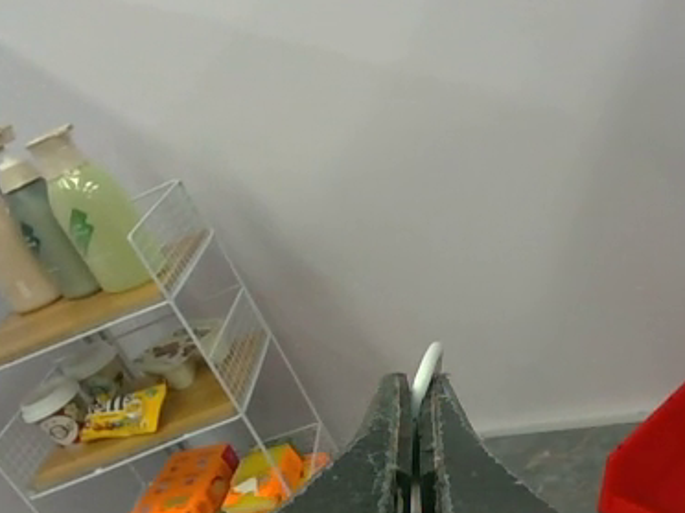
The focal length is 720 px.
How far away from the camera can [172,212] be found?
950 mm

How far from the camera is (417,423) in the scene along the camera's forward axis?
0.433ft

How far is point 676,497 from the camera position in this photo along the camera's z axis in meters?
0.738

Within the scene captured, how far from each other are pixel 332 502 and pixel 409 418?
47 millimetres

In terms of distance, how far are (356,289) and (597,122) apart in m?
0.388

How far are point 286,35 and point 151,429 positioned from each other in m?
0.478

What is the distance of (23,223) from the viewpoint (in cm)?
85.6

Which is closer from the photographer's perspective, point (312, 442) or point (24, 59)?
point (24, 59)

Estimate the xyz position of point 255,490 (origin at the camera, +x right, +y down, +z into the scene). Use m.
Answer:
(-0.111, 0.301, 0.926)

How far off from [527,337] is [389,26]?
41.7 cm

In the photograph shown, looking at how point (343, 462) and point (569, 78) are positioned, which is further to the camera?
point (569, 78)

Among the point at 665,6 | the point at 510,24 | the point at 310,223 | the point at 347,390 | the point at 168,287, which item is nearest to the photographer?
the point at 665,6

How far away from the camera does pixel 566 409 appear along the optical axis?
945 mm

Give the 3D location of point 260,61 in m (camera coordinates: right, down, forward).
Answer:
(-0.092, -0.225, 0.866)

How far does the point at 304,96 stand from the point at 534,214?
302 millimetres

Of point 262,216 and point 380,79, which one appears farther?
point 262,216

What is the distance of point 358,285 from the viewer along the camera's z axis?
0.974 m

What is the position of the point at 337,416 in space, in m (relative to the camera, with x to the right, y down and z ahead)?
(-0.005, 0.249, 1.111)

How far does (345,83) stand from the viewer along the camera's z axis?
2.755 ft

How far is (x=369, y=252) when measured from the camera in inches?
37.02

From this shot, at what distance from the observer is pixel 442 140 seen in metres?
0.828

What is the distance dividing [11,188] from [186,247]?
0.195 meters

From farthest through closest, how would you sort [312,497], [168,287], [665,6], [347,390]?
[347,390]
[168,287]
[665,6]
[312,497]
